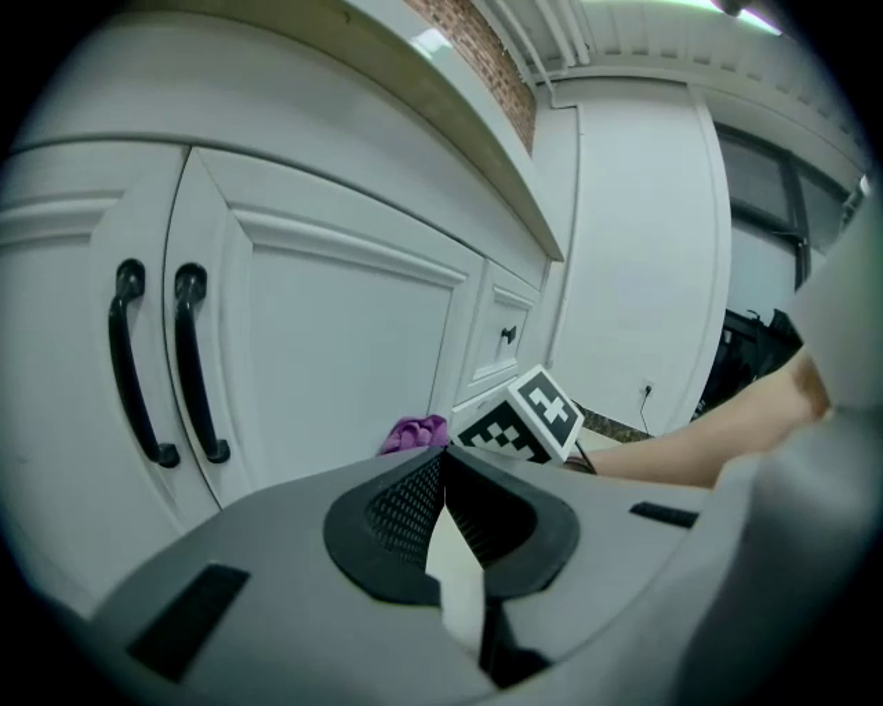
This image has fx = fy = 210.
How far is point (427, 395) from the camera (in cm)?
25.7
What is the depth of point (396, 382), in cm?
21.0
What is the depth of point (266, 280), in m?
0.10
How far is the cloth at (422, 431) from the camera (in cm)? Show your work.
Real span ≈ 7.0 cm
Endpoints: (388, 436), (447, 428)
Span in pixels = √((447 − 388)² + (436 − 428)²) = 60 px
Depth = focal length × real span / span in pixels = 210 × 7.0 / 60 = 24.5 cm
